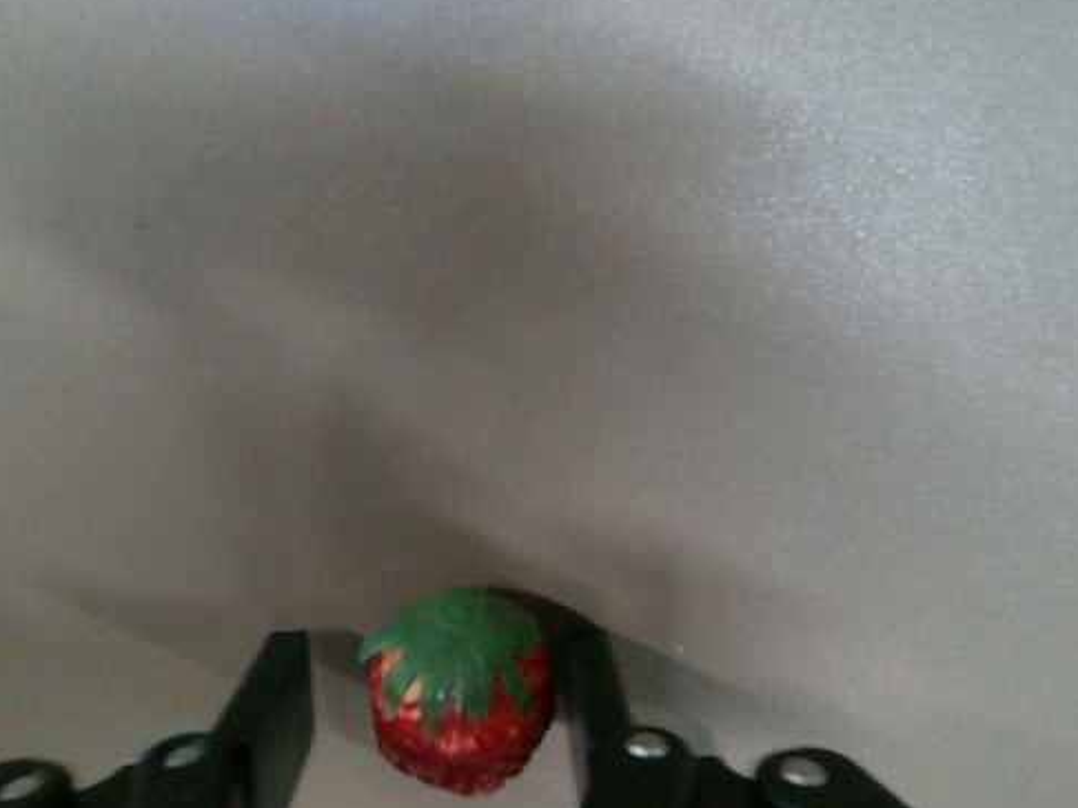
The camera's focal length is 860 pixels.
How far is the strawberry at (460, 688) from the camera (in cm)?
12.9
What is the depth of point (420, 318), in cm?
13.6
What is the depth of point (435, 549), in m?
0.145
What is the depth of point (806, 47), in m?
0.120
